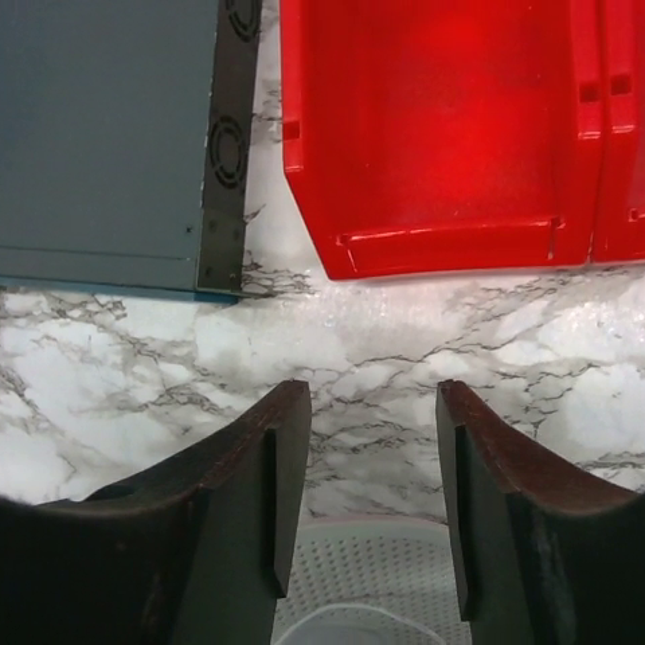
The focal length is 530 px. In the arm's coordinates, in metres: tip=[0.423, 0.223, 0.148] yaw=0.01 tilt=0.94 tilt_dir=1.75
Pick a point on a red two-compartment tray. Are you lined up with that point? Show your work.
Red two-compartment tray: at (464, 133)
Going straight down, the gripper lands at: (440, 375)
Error right in the picture ≈ 0.016 m
Error up in the picture ≈ 0.123 m
Picture right, in the arm's axes = (cos(yaw), sin(yaw)) = (cos(0.01), sin(0.01)) = (1.000, 0.010)
Picture up, in the arm's axes = (-sin(yaw), cos(yaw)) = (-0.010, 1.000)
Move = error right · picture right + error up · picture up = 0.016 · (1.000, 0.010) + 0.123 · (-0.010, 1.000) = (0.015, 0.123) m
Goal = tip + move = (0.423, 0.223) + (0.015, 0.123) = (0.438, 0.346) m
Distance to move = √(0.015² + 0.123²) = 0.124 m
Lined up (within 0.02 m)? 0.124 ≥ 0.02, so no
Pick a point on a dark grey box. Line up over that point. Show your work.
Dark grey box: at (105, 108)
Going straight down, the gripper lands at: (440, 375)
Error right in the picture ≈ -0.165 m
Error up in the picture ≈ 0.141 m
Picture right, in the arm's axes = (cos(yaw), sin(yaw)) = (cos(0.01), sin(0.01)) = (1.000, 0.010)
Picture up, in the arm's axes = (-sin(yaw), cos(yaw)) = (-0.010, 1.000)
Move = error right · picture right + error up · picture up = -0.165 · (1.000, 0.010) + 0.141 · (-0.010, 1.000) = (-0.166, 0.139) m
Goal = tip + move = (0.423, 0.223) + (-0.166, 0.139) = (0.257, 0.362) m
Distance to move = √((-0.166)² + 0.139²) = 0.217 m
Already lined up (within 0.02 m)? 0.217 ≥ 0.02, so no
